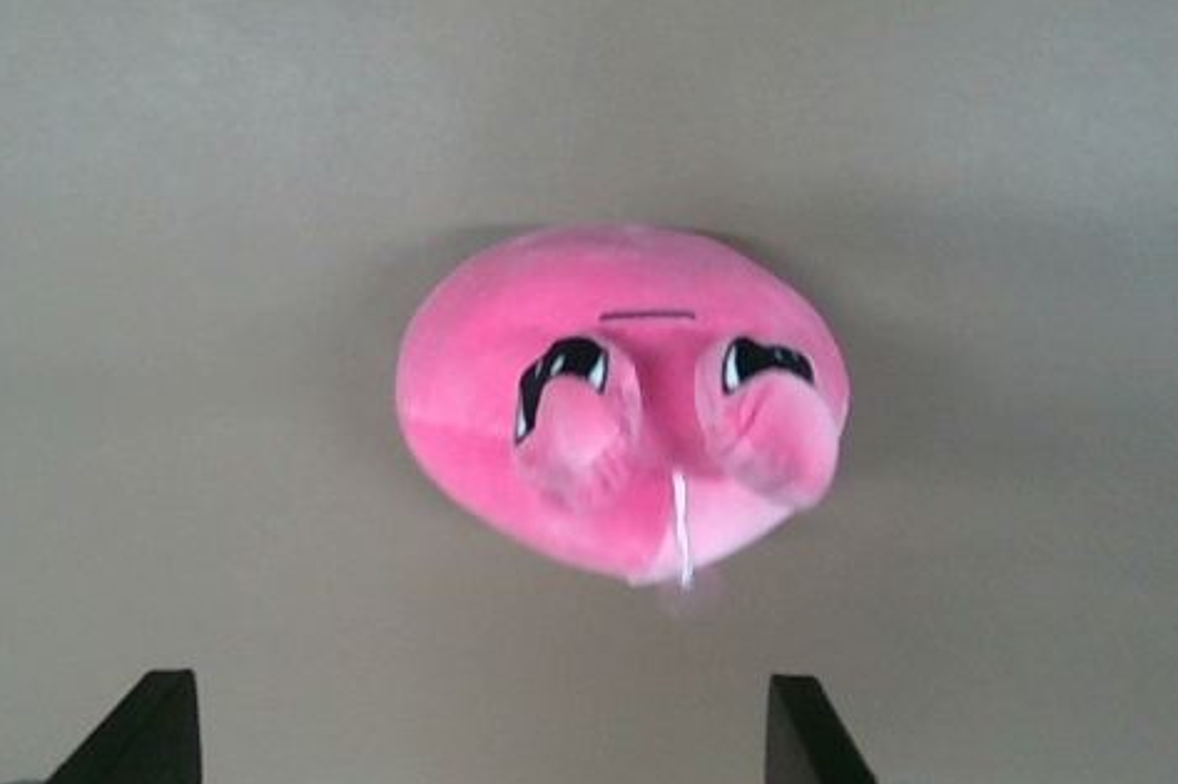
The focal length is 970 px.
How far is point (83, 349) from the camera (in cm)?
49.4
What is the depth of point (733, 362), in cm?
31.6
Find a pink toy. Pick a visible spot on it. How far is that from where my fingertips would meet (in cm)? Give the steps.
Where the fingertips would meet: pixel (482, 731), depth ≈ 16.4 cm
Pink toy: pixel (621, 394), depth ≈ 31.2 cm
Forward = object depth - fingertip depth = 31.2 - 16.4 = 14.8 cm
Right of the fingertips ≈ 3.5 cm
Down from the fingertips ≈ -5.3 cm
Distance = √(forward² + right² + down²) = √(14.8² + 3.5² + (-5.3)²) = 16.1 cm
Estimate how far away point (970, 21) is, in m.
0.446
